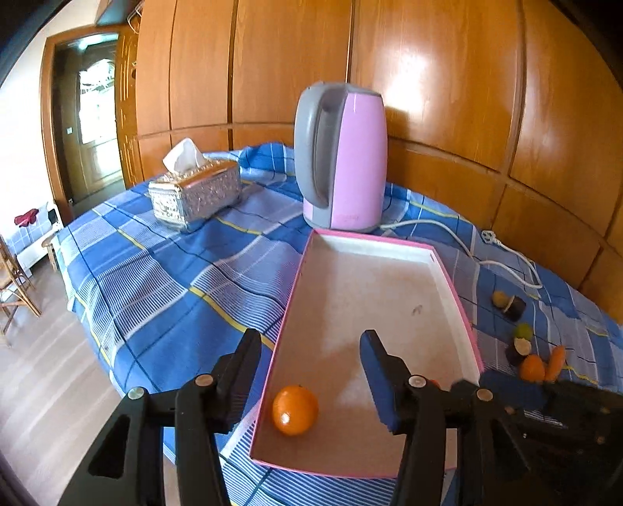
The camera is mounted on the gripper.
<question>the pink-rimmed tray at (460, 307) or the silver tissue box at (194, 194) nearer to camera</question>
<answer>Looks like the pink-rimmed tray.</answer>
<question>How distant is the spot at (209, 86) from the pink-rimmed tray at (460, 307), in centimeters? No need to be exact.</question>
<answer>Roughly 88 cm.</answer>
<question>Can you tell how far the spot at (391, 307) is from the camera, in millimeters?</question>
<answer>Roughly 264 mm.</answer>
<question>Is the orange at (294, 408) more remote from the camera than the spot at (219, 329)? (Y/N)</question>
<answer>N</answer>
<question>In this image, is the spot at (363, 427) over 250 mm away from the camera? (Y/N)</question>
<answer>N</answer>
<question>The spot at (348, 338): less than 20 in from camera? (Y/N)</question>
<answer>Y</answer>
